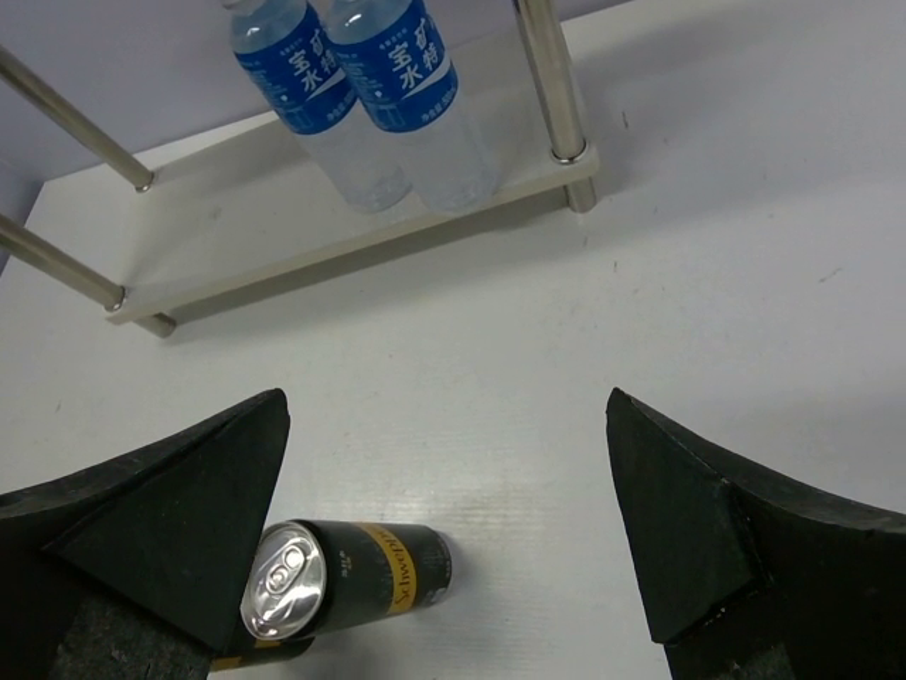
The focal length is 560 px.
**Relative to the gripper, how far over to the left or right is the dark can at [326, 577] in millimeters?**
left: 61

**Relative to the gripper, how far over to the left or right is the bottle at [385, 41] in millimeters?**
left: 42

**How far ahead of the fingertips, along the gripper's axis, is the bottle at [385, 41] in millimeters? Just the number.**
248

